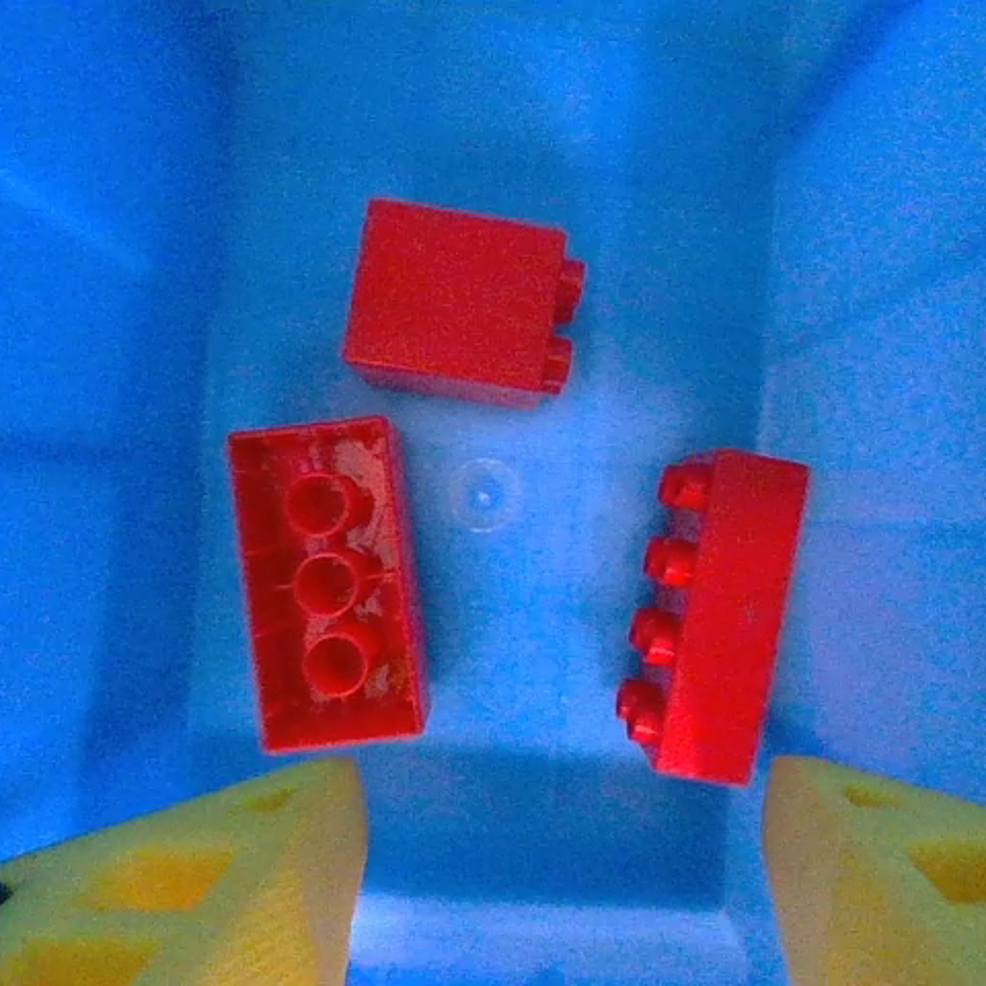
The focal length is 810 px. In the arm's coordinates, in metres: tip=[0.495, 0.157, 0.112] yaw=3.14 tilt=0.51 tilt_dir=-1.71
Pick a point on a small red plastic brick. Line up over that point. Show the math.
Small red plastic brick: at (705, 637)
Spot straight below the gripper: (532, 671)
Error right in the image ≈ 0.033 m
Error up in the image ≈ 0.011 m
Image right, in the arm's axes = (cos(yaw), sin(yaw)) = (cos(3.14), sin(3.14)) = (-1.000, 0.002)
Image up, in the arm's axes = (-sin(yaw), cos(yaw)) = (-0.002, -1.000)
Move = error right × image right + error up × image up = 0.033 × (-1.000, 0.002) + 0.011 × (-0.002, -1.000) = (-0.033, -0.011) m
Target = tip + move = (0.495, 0.157) + (-0.033, -0.011) = (0.462, 0.146) m
Length of the move = √((-0.033)² + (-0.011)²) = 0.035 m
Lined up before moving (within 0.02 m)? 0.035 ≥ 0.02, so no
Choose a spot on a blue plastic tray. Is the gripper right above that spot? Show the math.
Blue plastic tray: at (888, 241)
Spot straight below the gripper: (532, 671)
Error right in the image ≈ 0.061 m
Error up in the image ≈ 0.081 m
Image right, in the arm's axes = (cos(yaw), sin(yaw)) = (cos(3.14), sin(3.14)) = (-1.000, 0.002)
Image up, in the arm's axes = (-sin(yaw), cos(yaw)) = (-0.002, -1.000)
Move = error right × image right + error up × image up = 0.061 × (-1.000, 0.002) + 0.081 × (-0.002, -1.000) = (-0.061, -0.081) m
Target = tip + move = (0.495, 0.157) + (-0.061, -0.081) = (0.434, 0.076) m
Length of the move = √((-0.061)² + (-0.081)²) = 0.101 m
Lined up (within 0.02 m)? 0.101 ≥ 0.02, so no
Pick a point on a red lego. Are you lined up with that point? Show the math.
Red lego: at (317, 487)
Spot straight below the gripper: (532, 671)
Error right in the image ≈ -0.044 m
Error up in the image ≈ 0.042 m
Image right, in the arm's axes = (cos(yaw), sin(yaw)) = (cos(3.14), sin(3.14)) = (-1.000, 0.002)
Image up, in the arm's axes = (-sin(yaw), cos(yaw)) = (-0.002, -1.000)
Move = error right × image right + error up × image up = -0.044 × (-1.000, 0.002) + 0.042 × (-0.002, -1.000) = (0.044, -0.042) m
Target = tip + move = (0.495, 0.157) + (0.044, -0.042) = (0.539, 0.115) m
Length of the move = √(0.044² + (-0.042)²) = 0.061 m
Lined up (within 0.02 m)? 0.061 ≥ 0.02, so no
